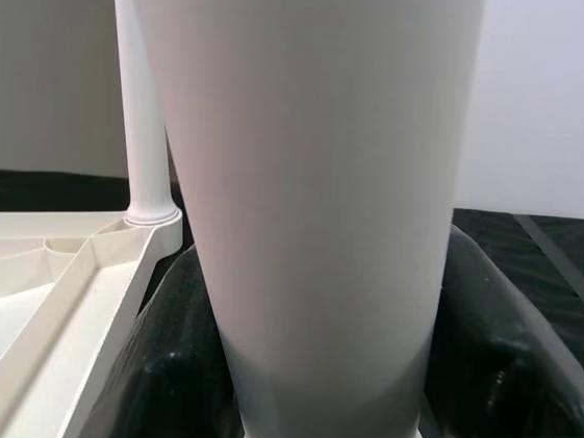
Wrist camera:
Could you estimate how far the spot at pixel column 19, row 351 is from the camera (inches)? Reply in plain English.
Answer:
That's 9 inches.
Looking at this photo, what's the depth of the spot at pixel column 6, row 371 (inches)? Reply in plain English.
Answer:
It's roughly 9 inches from the lens.
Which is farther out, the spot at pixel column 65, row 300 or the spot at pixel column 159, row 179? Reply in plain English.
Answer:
My answer is the spot at pixel column 159, row 179.
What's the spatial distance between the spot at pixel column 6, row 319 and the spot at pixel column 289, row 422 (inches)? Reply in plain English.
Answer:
They're about 11 inches apart.
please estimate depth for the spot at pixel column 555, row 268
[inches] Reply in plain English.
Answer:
I'd estimate 16 inches.
